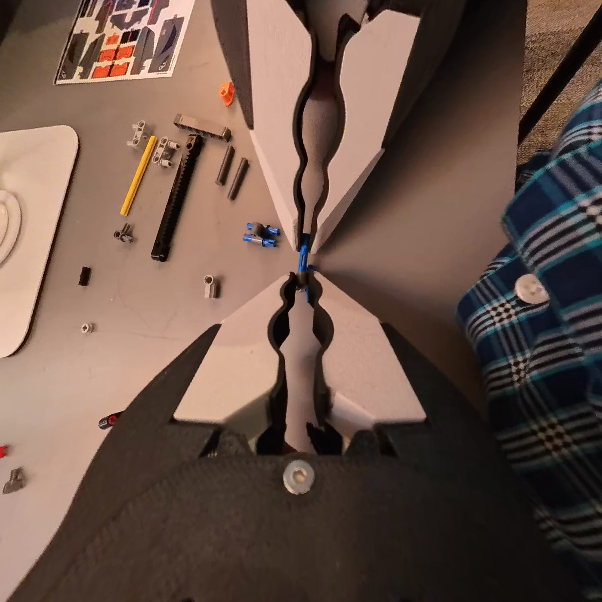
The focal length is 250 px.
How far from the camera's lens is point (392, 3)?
0.289 feet

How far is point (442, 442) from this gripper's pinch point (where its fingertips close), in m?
0.11

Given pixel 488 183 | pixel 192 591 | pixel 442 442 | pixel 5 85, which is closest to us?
pixel 192 591

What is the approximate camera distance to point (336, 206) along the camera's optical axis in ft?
0.42

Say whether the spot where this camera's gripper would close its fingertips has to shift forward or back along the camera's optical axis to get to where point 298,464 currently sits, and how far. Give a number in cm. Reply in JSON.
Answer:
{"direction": "back", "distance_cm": 10.0}

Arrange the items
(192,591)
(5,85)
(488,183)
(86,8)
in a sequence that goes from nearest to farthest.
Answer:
1. (192,591)
2. (488,183)
3. (86,8)
4. (5,85)

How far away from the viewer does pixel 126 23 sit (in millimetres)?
251

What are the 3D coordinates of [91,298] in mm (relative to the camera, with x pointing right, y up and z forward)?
(-173, 2, 208)

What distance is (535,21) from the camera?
823 mm

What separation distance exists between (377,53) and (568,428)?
0.14 meters

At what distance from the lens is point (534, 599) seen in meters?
0.04

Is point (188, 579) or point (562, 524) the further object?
point (562, 524)

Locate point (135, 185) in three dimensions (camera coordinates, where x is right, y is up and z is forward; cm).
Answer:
(-13.7, 9.6, 20.9)

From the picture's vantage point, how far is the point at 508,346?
0.277 feet

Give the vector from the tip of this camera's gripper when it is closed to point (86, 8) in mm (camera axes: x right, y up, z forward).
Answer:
(-232, 301, 122)

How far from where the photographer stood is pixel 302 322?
158 millimetres

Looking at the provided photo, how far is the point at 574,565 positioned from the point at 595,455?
0.139 ft

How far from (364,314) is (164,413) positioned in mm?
73

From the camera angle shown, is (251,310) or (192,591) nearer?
(192,591)

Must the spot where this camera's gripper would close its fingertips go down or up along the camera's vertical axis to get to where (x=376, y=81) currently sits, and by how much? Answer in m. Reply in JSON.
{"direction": "up", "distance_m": 0.072}

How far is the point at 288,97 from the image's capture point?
10.6 centimetres

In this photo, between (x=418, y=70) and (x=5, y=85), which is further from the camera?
(x=5, y=85)

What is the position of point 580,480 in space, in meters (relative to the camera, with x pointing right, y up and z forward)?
(0.073, -0.047, 0.066)

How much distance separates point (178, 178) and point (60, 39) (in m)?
0.27

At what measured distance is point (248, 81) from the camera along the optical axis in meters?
0.10

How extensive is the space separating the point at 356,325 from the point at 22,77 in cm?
46.9

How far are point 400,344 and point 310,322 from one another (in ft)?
0.25
